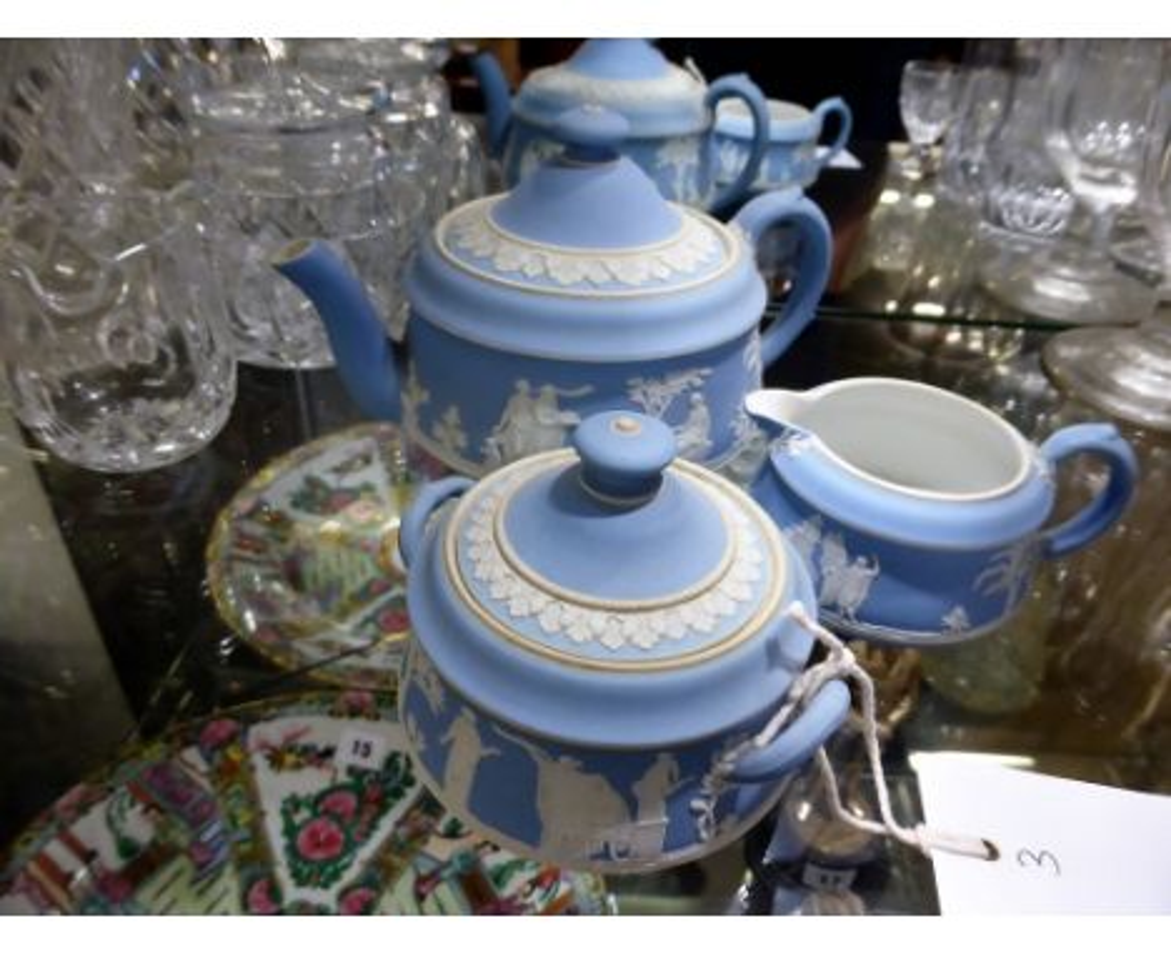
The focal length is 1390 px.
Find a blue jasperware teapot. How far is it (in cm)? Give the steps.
Pixel: (571, 314)
Endpoints: (331, 344), (826, 274)
Apparent span = sqrt((826 - 331)^2 + (344 - 274)^2) = 500 px
True span: about 17.9 cm
Depth = focal length * true span / apparent span = 1390 * 17.9 / 500 = 49.8 cm
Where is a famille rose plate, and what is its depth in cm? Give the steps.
Pixel: (321, 559)
Endpoints: (306, 669), (336, 434)
Apparent span = sqrt((336 - 306)^2 + (669 - 434)^2) = 237 px
True span: about 9.8 cm
Depth = focal length * true span / apparent span = 1390 * 9.8 / 237 = 57.5 cm
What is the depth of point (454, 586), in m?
0.41
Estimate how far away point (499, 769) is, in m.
0.41
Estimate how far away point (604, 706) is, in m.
0.39
